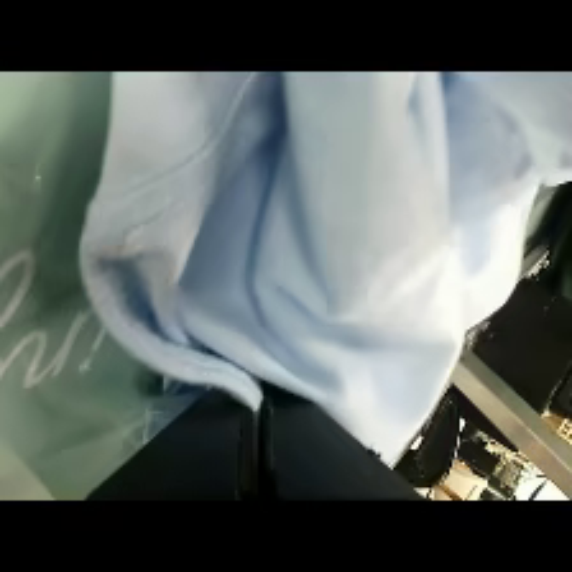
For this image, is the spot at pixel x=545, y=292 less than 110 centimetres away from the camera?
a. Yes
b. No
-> a. Yes
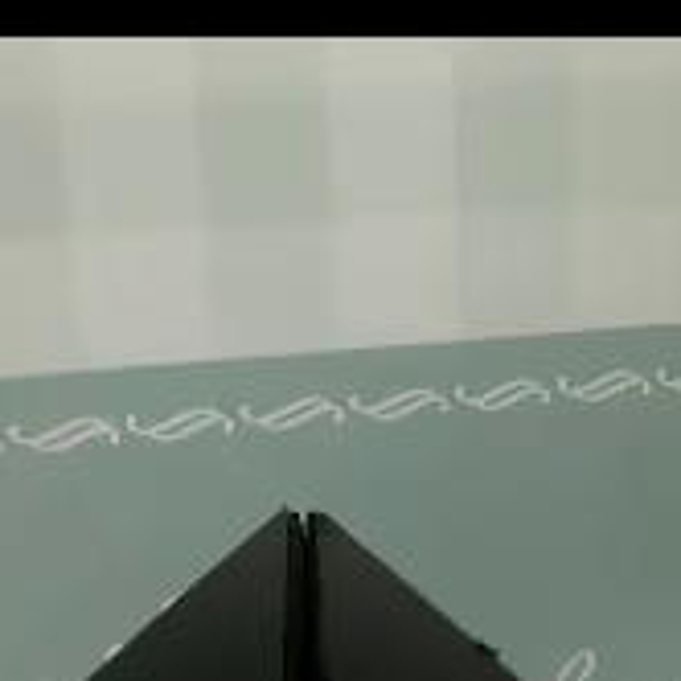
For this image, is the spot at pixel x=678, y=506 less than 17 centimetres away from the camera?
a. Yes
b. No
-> b. No
